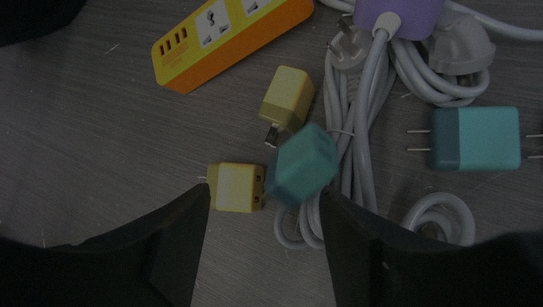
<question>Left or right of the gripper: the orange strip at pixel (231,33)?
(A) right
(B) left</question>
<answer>B</answer>
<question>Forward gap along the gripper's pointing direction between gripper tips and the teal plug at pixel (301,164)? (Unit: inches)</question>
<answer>0.7 in</answer>
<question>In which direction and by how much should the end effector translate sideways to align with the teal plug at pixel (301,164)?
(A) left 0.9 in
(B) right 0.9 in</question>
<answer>B</answer>
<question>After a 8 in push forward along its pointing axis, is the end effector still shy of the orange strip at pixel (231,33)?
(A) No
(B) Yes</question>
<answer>A</answer>
